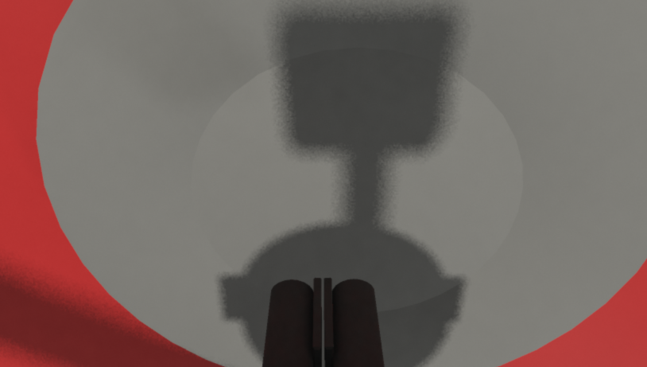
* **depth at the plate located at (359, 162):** 5.8 inches
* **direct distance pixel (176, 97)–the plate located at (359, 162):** 2.5 inches
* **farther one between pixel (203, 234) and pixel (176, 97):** pixel (203, 234)
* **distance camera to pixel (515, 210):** 6.2 inches
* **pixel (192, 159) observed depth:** 5.9 inches
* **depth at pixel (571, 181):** 5.6 inches
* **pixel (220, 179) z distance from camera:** 6.1 inches
